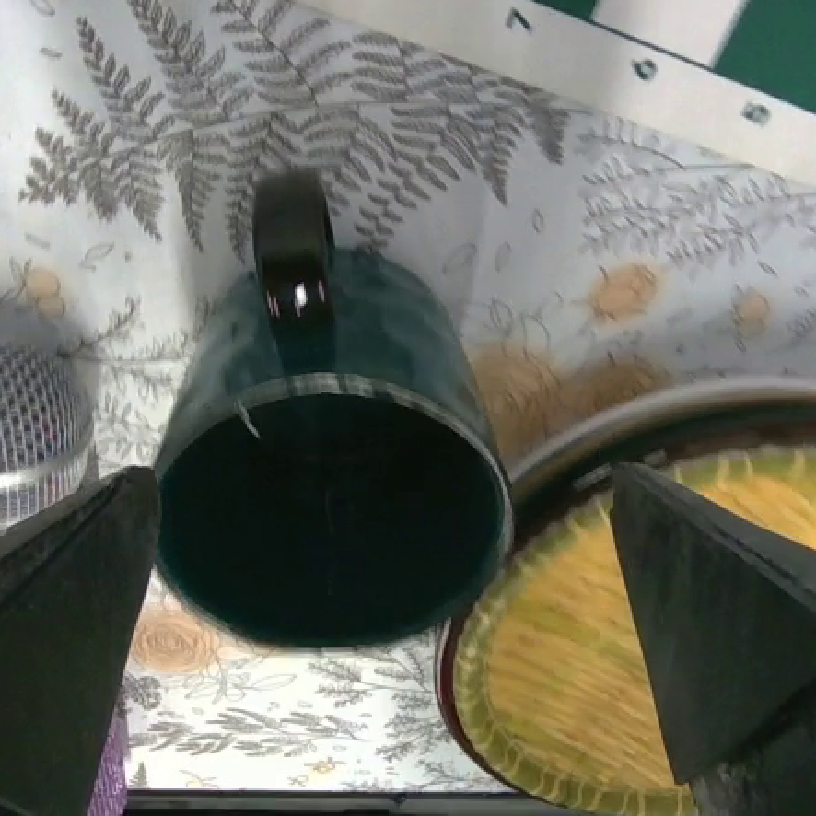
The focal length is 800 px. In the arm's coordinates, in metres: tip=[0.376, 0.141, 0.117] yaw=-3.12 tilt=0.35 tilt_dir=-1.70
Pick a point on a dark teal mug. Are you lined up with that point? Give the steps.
Dark teal mug: pixel (336, 466)
Where the gripper would land: (377, 403)
Error right in the image ≈ -0.013 m
Error up in the image ≈ -0.070 m
Image right, in the arm's axes = (cos(yaw), sin(yaw)) = (cos(-3.12), sin(-3.12)) = (-1.000, -0.022)
Image up, in the arm's axes = (-sin(yaw), cos(yaw)) = (0.022, -1.000)
Move = error right × image right + error up × image up = -0.013 × (-1.000, -0.022) + (-0.070) × (0.022, -1.000) = (0.011, 0.070) m
Target = tip + move = (0.376, 0.141) + (0.011, 0.070) = (0.387, 0.211) m
Distance to move = √(0.011² + 0.070²) = 0.071 m
Lined up (within 0.02 m)? 0.071 ≥ 0.02, so no
